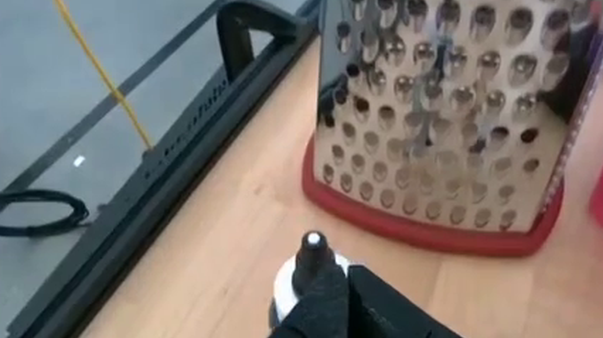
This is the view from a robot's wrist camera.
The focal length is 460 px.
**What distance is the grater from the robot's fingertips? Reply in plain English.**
Looks like 121 millimetres.

